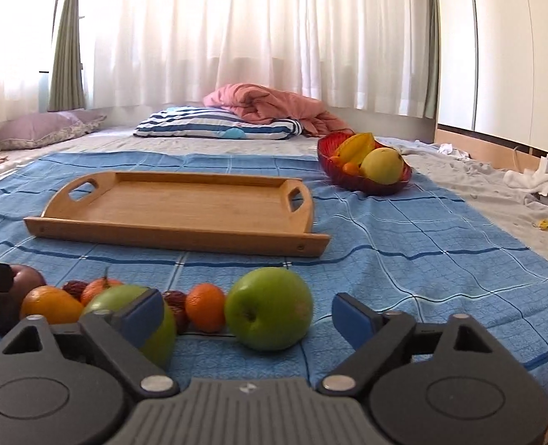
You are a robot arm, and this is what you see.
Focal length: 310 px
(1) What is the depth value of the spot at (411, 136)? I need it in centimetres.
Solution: 184.5
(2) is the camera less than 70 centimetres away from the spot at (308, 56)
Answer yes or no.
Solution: No.
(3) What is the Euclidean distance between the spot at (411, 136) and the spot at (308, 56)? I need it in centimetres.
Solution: 82.9
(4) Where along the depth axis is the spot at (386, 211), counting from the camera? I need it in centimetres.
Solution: 50.0
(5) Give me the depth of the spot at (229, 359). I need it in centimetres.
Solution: 19.0
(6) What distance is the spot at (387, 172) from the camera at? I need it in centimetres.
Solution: 57.9
